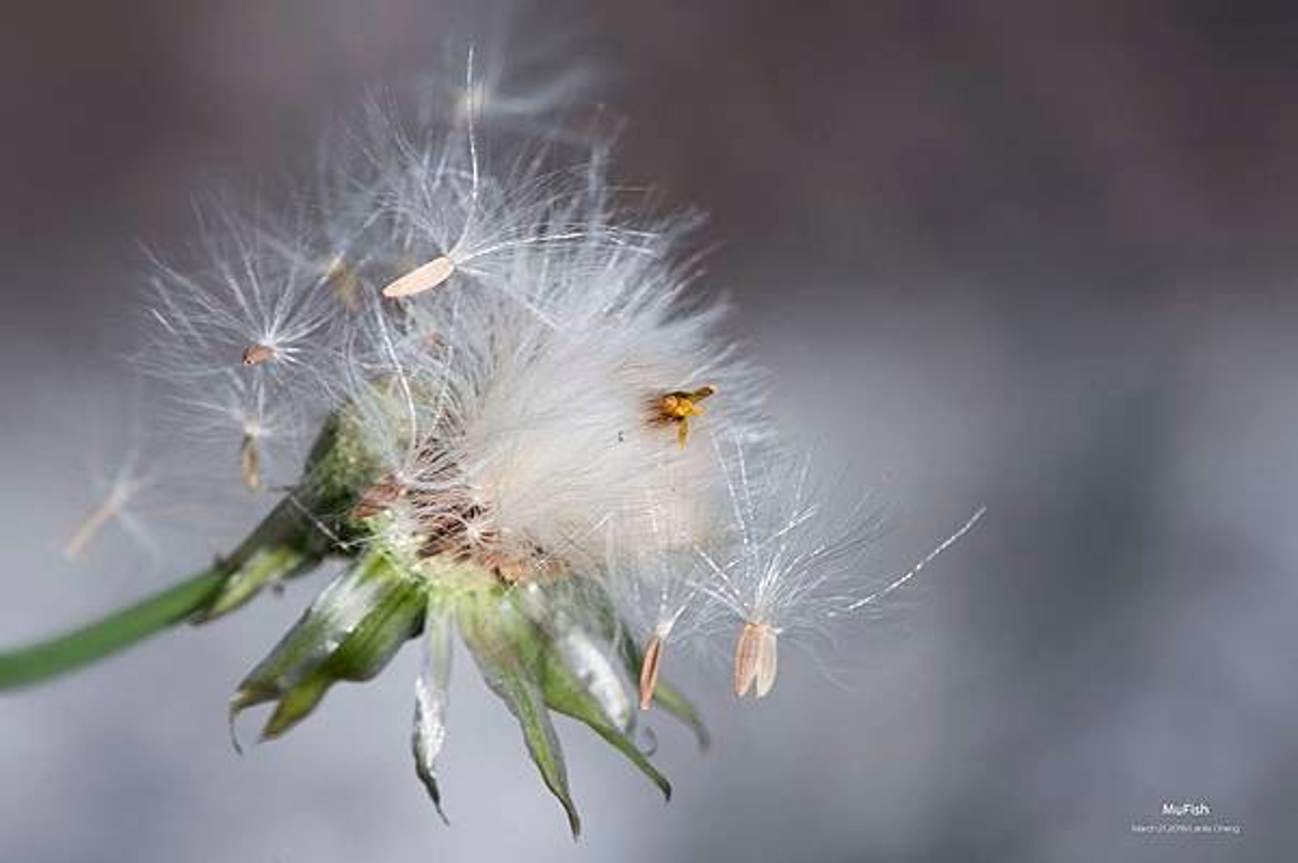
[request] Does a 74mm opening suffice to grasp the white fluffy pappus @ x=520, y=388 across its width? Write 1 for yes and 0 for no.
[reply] 1
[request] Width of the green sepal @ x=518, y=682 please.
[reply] about 2mm
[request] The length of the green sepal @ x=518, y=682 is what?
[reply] about 11mm
